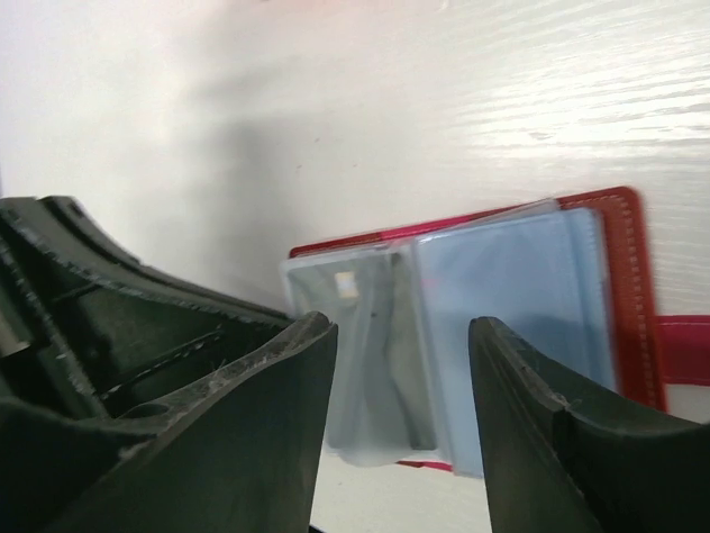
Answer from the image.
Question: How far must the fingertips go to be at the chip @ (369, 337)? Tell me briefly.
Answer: That's about 61 mm.

